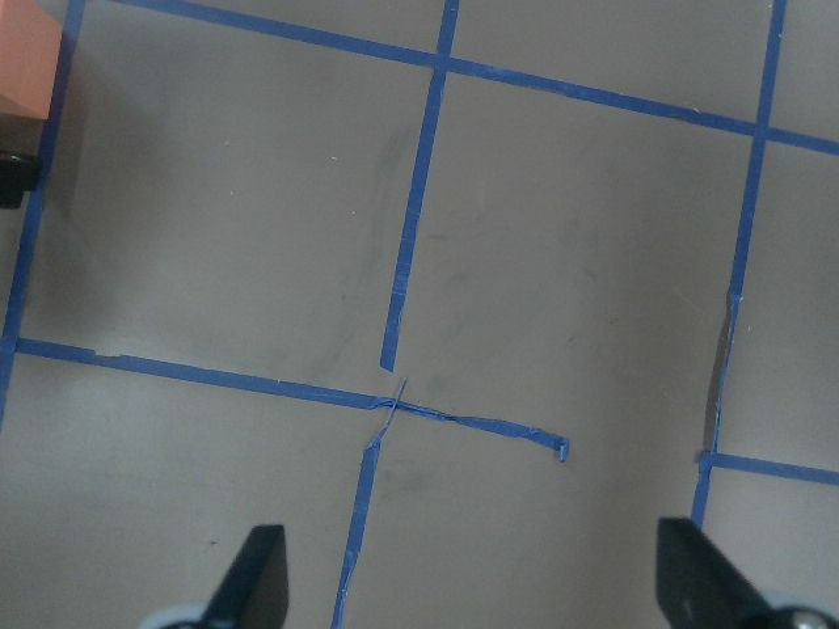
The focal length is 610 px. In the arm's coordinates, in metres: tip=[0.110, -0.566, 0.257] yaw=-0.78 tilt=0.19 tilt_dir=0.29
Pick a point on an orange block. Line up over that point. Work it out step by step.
Orange block: pixel (30, 33)
Where the gripper would land: (406, 421)
Error right in the image ≈ -0.226 m
Error up in the image ≈ 0.247 m
Image right, in the arm's axes = (cos(yaw), sin(yaw)) = (cos(-0.78), sin(-0.78)) = (0.711, -0.703)
Image up, in the arm's axes = (-sin(yaw), cos(yaw)) = (0.703, 0.711)
Move = error right × image right + error up × image up = -0.226 × (0.711, -0.703) + 0.247 × (0.703, 0.711) = (0.013, 0.334) m
New position = tip + move = (0.110, -0.566) + (0.013, 0.334) = (0.123, -0.232) m
Distance to move = √(0.013² + 0.334²) = 0.334 m
Already lined up (within 0.02 m)? 0.334 ≥ 0.02, so no
